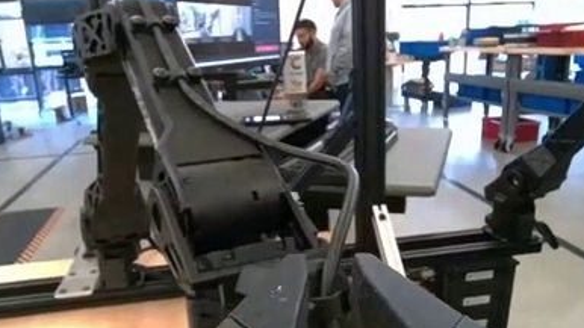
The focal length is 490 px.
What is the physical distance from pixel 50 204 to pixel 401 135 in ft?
10.103

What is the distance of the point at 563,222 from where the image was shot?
3134mm

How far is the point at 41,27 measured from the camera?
5.291 metres

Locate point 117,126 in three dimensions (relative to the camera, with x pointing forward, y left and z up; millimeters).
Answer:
(512, 183, 39)

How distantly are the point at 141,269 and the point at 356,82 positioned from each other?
39.7 cm

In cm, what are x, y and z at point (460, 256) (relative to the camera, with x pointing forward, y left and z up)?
(73.9, -25.6, -14.1)

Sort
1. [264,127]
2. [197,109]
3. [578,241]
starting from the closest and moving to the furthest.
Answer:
[197,109]
[264,127]
[578,241]

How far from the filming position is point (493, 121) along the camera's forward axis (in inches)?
203.67

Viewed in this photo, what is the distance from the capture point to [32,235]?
9.750 ft

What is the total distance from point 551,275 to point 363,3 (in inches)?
93.39

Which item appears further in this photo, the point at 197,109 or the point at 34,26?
the point at 34,26

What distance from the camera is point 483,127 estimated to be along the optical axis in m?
5.324

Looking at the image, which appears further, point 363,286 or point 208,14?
point 208,14

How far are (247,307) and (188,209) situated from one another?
0.603 feet

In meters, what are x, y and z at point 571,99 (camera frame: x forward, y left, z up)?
(3.856, -2.164, 0.499)

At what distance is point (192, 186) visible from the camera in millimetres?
262

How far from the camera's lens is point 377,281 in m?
0.089

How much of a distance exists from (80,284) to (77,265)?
6.6 cm

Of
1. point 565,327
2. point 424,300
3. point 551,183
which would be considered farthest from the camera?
point 565,327

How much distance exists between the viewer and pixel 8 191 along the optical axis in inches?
155.29

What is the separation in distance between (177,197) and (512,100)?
186.25 inches

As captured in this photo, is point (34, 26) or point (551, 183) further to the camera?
point (34, 26)

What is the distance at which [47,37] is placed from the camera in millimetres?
5321
